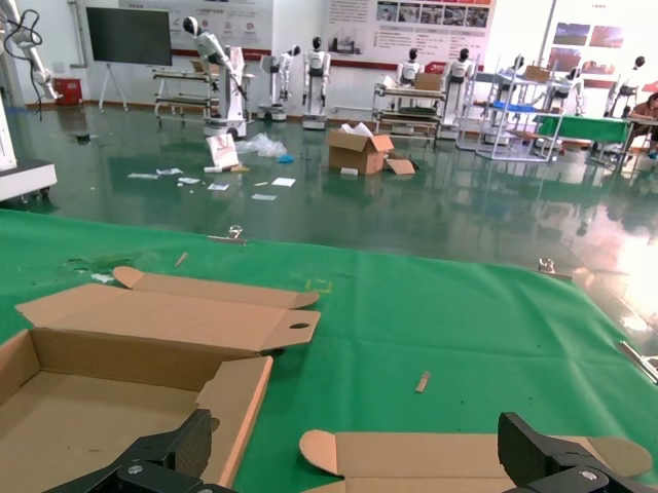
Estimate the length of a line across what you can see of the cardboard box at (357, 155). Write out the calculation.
Actual size ≈ 32.4 cm
Edge pixels: (356, 168), (360, 135)
Size in pixels = √((360 - 356)² + (168 - 135)²) = 33 px
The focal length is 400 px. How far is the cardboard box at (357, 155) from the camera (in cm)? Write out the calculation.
Distance = focal length · actual size / size in pixels = 400 · 32.4 / 33 = 392.7 cm
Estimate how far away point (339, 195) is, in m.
3.506
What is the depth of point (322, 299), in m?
0.592
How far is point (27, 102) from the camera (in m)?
4.991
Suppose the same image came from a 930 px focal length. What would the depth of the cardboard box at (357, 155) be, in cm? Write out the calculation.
Distance = focal length · actual size / size in pixels = 930 · 32.4 / 33 = 913.1 cm
